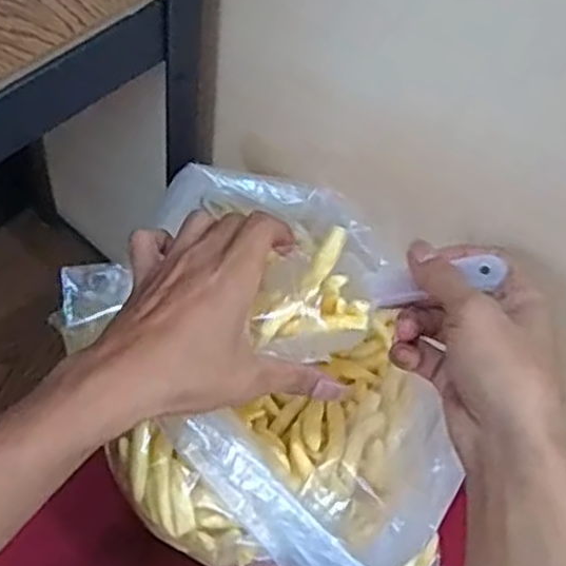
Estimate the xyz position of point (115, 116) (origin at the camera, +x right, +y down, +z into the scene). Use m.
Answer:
(-0.248, -0.246, 1.091)

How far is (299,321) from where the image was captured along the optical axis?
0.427 metres

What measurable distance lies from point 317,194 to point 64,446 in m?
0.286

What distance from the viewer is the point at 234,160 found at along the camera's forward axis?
0.614m

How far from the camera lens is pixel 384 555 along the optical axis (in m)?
0.430

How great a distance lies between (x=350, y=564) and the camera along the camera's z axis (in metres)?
0.423

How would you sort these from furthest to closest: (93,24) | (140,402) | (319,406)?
(319,406)
(93,24)
(140,402)

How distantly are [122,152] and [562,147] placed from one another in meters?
0.794

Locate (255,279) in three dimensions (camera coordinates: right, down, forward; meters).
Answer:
(-0.016, -0.003, 0.410)

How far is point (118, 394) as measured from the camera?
1.190ft

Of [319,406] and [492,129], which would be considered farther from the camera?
[319,406]

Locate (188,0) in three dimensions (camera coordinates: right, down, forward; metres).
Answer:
(-0.062, -0.185, 0.483)

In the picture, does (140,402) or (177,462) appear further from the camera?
(177,462)

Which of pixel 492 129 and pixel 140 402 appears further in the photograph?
pixel 492 129

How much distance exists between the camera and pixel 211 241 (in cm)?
42.4

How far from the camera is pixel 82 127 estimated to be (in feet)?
3.500

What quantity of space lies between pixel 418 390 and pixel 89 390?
239mm

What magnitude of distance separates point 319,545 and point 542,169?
9.39 inches

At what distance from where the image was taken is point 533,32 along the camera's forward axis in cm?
39.3

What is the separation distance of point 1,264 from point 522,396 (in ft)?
2.335

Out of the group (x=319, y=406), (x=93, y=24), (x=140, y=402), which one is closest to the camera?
(x=140, y=402)

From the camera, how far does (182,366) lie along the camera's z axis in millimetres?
377

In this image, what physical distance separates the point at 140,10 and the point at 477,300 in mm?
262
